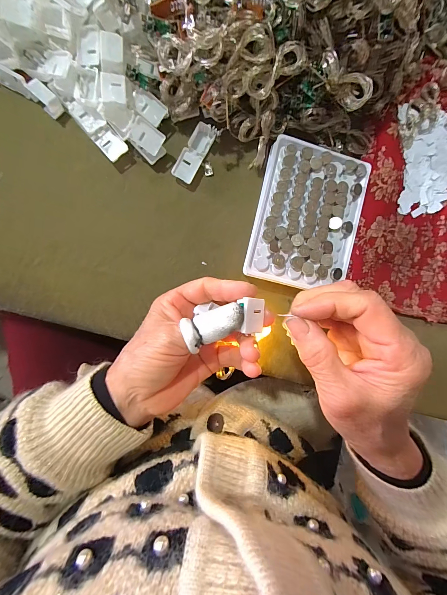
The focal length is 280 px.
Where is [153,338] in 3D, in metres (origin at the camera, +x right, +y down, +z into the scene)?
(-0.050, 0.030, 0.200)

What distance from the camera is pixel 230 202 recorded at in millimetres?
269

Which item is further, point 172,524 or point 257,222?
point 257,222

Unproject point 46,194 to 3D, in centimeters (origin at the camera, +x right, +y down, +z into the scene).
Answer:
(-16.0, -9.4, 25.1)

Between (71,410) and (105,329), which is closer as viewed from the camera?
(71,410)

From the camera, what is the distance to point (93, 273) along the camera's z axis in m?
0.254

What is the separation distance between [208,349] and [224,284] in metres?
0.061

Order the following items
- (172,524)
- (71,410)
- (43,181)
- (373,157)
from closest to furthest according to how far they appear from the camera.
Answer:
(172,524), (71,410), (43,181), (373,157)

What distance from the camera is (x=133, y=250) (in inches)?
10.15

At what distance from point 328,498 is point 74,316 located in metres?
0.277

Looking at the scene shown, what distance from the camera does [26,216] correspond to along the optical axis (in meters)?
0.249

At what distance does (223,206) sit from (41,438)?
246 mm

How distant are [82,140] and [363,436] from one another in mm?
323

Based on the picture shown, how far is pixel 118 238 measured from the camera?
0.840ft

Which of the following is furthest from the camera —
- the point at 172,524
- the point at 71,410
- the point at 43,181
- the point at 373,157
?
the point at 373,157

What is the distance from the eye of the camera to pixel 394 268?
0.932 ft

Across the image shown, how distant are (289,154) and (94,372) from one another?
0.253 meters

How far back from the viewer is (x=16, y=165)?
0.246 meters

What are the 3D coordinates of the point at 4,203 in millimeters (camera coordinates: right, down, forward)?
(-193, -83, 245)

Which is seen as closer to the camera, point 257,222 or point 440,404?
point 257,222

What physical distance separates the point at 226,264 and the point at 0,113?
0.783 feet

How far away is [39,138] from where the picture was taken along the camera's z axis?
0.249 meters

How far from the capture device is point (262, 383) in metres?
0.358
